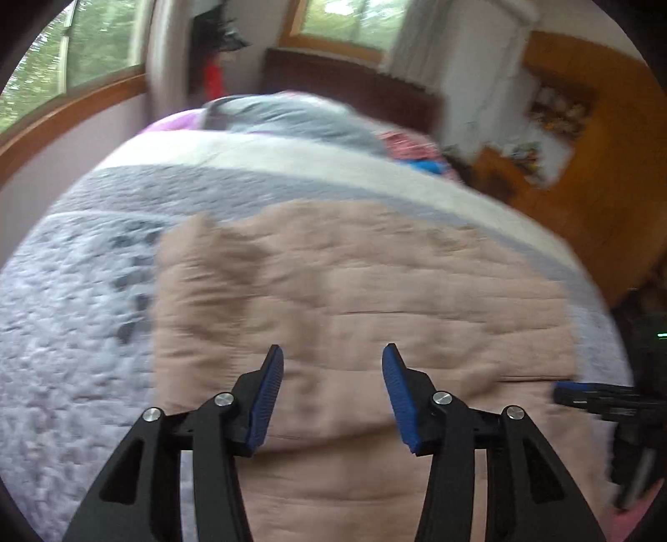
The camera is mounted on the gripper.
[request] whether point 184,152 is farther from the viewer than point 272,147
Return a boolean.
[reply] false
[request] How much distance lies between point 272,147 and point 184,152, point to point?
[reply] about 7.4in
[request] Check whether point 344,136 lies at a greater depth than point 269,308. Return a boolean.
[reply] true
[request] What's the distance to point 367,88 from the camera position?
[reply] about 73.9in
